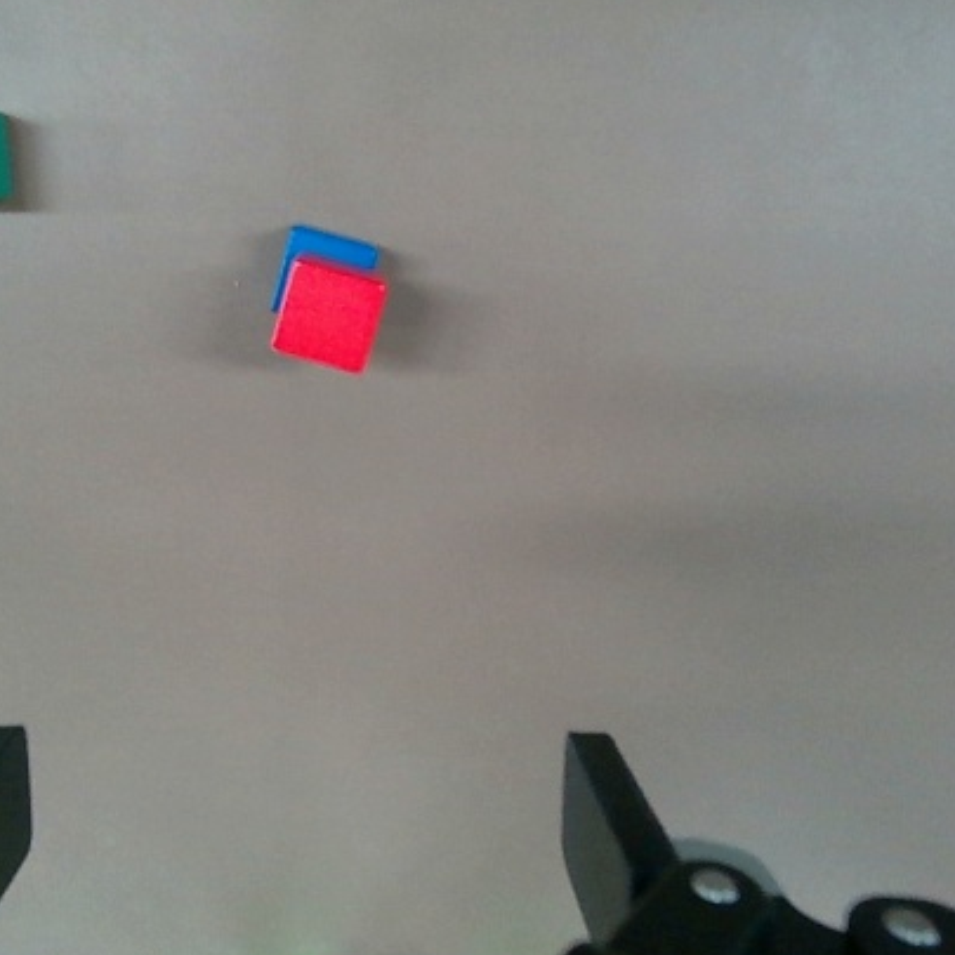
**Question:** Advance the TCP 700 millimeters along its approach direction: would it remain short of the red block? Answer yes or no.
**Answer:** No.

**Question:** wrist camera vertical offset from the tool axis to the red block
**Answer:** 85 millimeters up.

